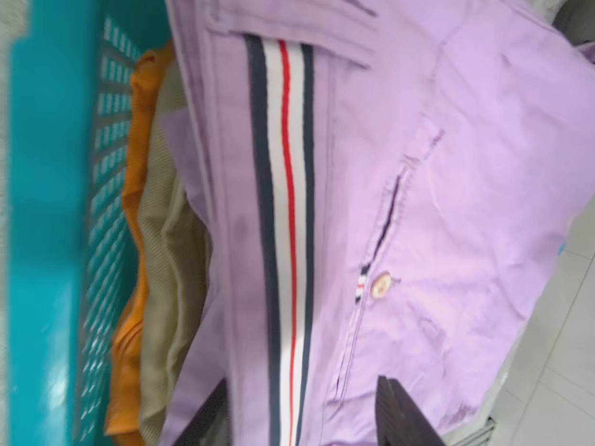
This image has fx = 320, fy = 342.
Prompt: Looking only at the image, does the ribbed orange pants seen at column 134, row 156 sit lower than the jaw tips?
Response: No

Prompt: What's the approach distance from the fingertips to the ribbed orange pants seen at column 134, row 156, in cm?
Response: 6.9 centimetres

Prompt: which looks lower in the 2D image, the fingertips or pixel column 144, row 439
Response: Pixel column 144, row 439

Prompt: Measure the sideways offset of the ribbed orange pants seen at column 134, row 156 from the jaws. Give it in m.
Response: Left by 0.080 metres

